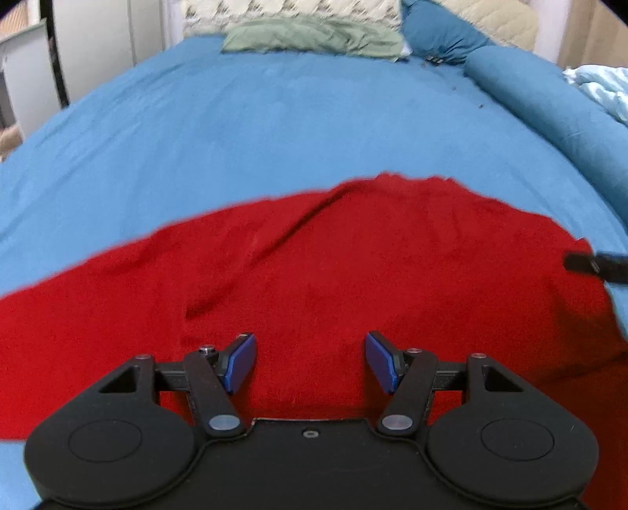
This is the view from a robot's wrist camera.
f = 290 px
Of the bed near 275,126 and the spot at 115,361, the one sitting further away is the bed near 275,126.
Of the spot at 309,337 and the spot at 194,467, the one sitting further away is the spot at 309,337.
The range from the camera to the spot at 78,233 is 212 mm.
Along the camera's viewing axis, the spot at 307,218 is 235 mm out.
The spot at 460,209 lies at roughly 260 mm from the camera.
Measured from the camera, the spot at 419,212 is 250 mm away.
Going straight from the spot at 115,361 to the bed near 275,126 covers 331 mm.
